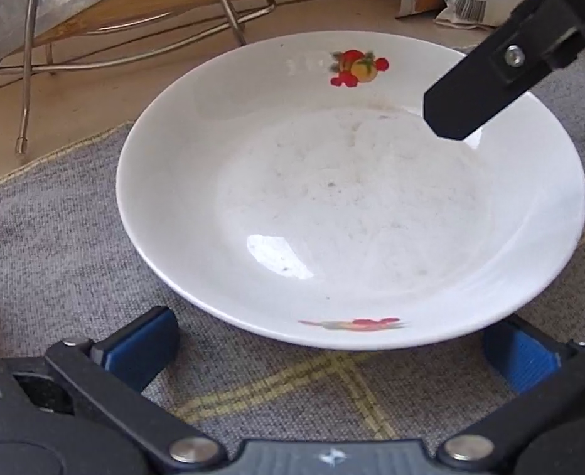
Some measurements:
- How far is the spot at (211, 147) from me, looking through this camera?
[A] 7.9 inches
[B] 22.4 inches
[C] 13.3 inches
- [A]
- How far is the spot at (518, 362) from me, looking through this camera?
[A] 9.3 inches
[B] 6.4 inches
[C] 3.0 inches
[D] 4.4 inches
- [D]
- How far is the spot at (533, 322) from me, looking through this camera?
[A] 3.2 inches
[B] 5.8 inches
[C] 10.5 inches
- [B]
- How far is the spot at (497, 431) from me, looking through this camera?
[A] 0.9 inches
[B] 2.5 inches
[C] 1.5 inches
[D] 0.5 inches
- [B]
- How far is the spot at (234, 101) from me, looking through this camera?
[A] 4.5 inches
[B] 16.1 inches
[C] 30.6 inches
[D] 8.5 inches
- [D]
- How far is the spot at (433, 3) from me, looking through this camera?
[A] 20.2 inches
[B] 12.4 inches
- [B]
